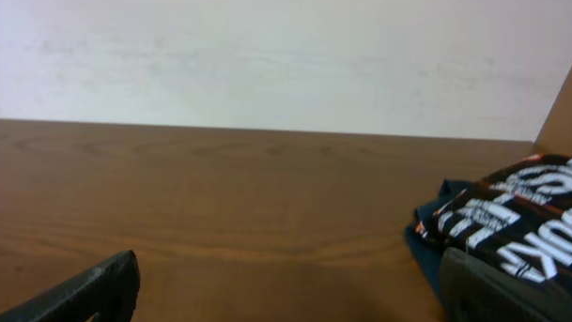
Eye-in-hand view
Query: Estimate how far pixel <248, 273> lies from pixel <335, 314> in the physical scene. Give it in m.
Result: 0.096 m
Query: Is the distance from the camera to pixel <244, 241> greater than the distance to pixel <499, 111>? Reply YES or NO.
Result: NO
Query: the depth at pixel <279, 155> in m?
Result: 0.542 m
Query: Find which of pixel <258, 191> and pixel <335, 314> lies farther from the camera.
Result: pixel <258, 191>
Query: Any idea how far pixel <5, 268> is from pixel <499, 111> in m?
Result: 0.800 m
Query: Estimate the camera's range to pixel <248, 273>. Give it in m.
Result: 0.318 m
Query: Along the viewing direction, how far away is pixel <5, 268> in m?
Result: 0.307 m
